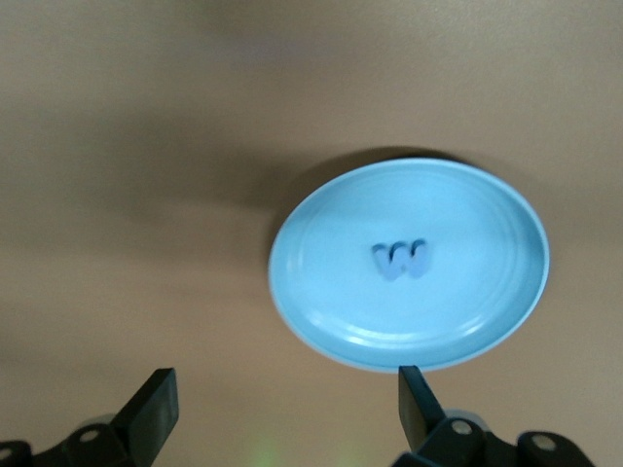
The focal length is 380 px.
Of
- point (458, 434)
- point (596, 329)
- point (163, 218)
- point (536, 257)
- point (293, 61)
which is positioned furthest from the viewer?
point (596, 329)

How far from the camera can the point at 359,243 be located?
0.921 ft

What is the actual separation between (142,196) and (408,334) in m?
0.243

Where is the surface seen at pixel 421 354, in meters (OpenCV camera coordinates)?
(0.093, 0.103, 0.324)

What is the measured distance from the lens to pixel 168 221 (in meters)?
0.292

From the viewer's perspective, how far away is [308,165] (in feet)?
0.842

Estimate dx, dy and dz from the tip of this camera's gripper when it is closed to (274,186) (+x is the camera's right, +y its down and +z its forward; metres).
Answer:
(-0.017, -0.094, 0.103)

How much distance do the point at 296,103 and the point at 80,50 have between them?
0.445ft

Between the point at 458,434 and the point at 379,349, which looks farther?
the point at 379,349

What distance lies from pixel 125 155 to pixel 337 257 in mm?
170

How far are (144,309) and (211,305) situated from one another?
0.067 meters

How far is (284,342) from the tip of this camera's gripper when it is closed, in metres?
0.198

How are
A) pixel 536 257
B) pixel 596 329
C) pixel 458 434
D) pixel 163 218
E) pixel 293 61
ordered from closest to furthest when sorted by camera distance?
pixel 458 434
pixel 293 61
pixel 536 257
pixel 163 218
pixel 596 329

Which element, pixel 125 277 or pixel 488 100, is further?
pixel 125 277

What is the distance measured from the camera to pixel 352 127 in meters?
0.240

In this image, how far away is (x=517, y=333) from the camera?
0.324 m

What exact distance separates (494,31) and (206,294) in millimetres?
283

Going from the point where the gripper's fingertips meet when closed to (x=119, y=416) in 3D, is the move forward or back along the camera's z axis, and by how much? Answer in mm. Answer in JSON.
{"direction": "back", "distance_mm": 49}

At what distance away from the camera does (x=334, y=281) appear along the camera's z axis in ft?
0.990

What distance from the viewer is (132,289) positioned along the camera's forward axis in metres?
0.335

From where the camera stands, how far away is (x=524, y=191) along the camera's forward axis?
25.3cm

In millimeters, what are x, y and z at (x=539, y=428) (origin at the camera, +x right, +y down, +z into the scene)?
(241, 206, 397)

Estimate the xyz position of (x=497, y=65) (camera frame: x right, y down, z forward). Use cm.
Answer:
(10.5, -9.7, 21.4)

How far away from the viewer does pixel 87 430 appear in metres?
0.103

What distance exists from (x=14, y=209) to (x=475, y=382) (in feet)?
1.428

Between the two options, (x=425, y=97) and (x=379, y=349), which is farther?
(x=379, y=349)

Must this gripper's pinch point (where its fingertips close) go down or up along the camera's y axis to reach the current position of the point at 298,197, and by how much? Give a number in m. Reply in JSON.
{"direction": "up", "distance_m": 0.087}
